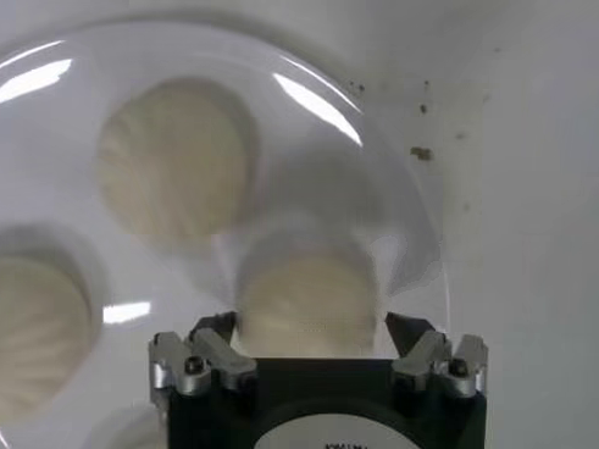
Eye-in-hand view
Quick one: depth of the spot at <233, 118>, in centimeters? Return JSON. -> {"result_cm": 23.2}
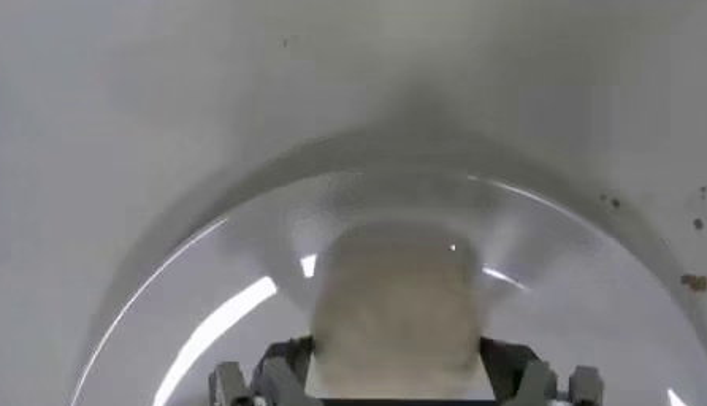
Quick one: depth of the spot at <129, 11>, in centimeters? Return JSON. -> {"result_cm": 26.1}
